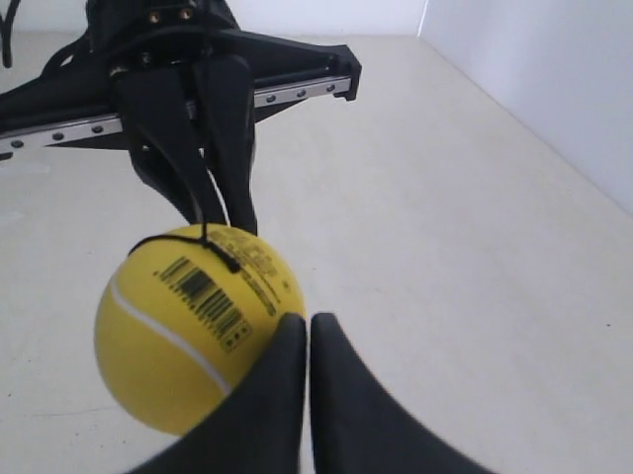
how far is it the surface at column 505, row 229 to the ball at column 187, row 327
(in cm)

42.3 centimetres

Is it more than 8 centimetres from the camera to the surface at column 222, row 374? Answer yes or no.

yes

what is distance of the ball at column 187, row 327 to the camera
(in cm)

11.0 centimetres

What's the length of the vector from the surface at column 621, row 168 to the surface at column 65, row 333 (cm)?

54.9 centimetres

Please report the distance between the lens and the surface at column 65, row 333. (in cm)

33.1 centimetres

